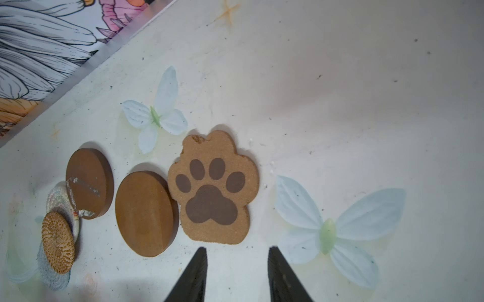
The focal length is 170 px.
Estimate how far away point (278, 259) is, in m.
0.081
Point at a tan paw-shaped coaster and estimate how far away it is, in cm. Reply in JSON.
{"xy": [214, 176], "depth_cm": 19.3}
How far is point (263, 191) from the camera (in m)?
0.179
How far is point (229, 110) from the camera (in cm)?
19.0
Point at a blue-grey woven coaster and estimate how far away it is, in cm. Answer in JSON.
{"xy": [56, 281], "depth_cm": 33.7}
